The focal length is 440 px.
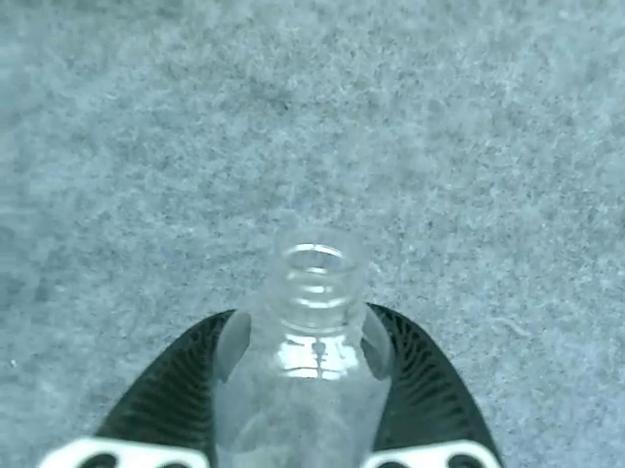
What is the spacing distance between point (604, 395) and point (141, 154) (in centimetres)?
18.6

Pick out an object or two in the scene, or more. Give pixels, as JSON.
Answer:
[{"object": "uncapped bottle", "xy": [314, 283]}]

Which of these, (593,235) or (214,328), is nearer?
(214,328)

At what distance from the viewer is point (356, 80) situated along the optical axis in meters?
0.139

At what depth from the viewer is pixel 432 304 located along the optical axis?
0.153m

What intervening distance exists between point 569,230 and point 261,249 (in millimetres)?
109

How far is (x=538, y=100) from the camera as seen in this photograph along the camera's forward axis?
150 mm

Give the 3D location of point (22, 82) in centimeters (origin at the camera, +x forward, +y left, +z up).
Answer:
(12.5, 8.5, 4.3)

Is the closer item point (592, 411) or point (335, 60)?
point (335, 60)

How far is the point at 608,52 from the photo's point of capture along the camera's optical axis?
0.152 meters

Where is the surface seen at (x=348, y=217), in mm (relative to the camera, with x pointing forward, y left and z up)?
(144, -8, 6)

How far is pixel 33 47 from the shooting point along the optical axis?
124 mm

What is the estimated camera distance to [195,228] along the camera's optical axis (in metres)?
0.137

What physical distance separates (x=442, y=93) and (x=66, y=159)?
0.386ft

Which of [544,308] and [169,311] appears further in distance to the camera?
[544,308]

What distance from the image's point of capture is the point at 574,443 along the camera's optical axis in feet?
0.551

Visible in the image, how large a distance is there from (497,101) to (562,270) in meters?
0.065

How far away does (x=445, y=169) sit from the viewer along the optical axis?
147 millimetres
